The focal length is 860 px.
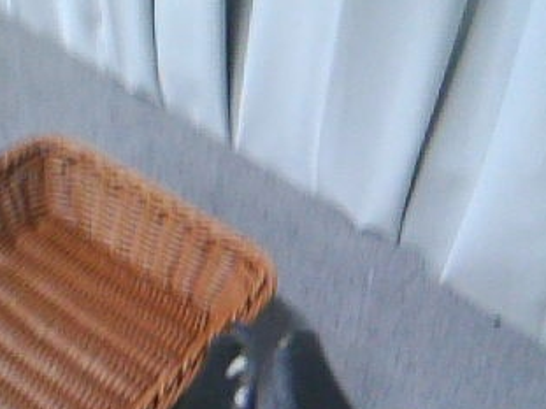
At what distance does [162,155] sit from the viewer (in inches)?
30.10

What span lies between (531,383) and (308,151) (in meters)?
0.248

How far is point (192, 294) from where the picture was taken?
0.624 metres

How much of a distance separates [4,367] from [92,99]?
321mm

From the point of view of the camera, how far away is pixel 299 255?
0.692 m

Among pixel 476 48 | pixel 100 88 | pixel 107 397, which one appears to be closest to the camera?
pixel 107 397

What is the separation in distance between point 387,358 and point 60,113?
1.247 ft

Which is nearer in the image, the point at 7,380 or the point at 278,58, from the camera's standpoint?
the point at 7,380

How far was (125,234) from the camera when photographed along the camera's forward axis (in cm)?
64.6

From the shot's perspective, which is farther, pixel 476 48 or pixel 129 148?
pixel 129 148

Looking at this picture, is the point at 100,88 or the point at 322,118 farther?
the point at 100,88

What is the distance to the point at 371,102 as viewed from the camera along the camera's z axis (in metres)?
0.644

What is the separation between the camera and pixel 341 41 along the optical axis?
61.7 cm

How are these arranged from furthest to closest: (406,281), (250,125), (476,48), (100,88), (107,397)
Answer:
(100,88) > (250,125) > (406,281) > (476,48) > (107,397)

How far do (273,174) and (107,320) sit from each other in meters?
0.223

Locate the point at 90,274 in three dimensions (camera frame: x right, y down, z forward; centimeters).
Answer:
(-13.5, 5.2, 63.6)

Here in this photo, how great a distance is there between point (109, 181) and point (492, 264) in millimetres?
288

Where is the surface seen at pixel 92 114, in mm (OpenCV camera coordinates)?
(-169, -84, 796)

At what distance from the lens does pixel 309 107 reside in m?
0.685

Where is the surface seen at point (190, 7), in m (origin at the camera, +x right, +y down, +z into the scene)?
(-0.068, -0.162, 0.699)

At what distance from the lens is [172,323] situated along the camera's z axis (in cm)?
60.9

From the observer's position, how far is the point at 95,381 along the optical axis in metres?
0.568

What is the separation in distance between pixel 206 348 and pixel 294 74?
24.4 centimetres
